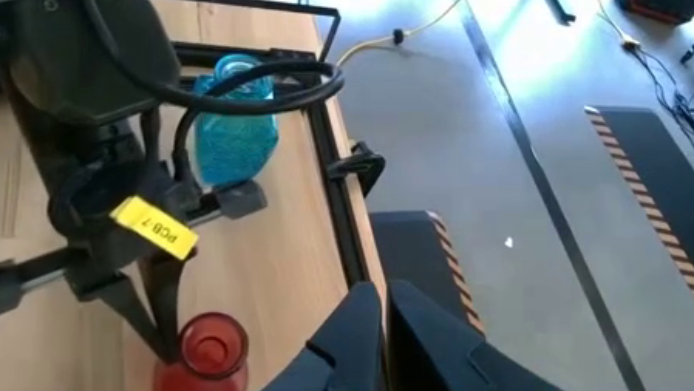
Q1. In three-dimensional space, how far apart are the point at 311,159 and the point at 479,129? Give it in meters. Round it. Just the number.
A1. 1.67

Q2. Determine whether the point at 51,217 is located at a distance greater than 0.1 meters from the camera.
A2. Yep

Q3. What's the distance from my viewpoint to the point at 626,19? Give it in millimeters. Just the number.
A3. 3089

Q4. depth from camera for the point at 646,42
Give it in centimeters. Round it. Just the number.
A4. 301

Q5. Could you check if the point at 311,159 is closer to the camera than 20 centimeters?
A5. Nope

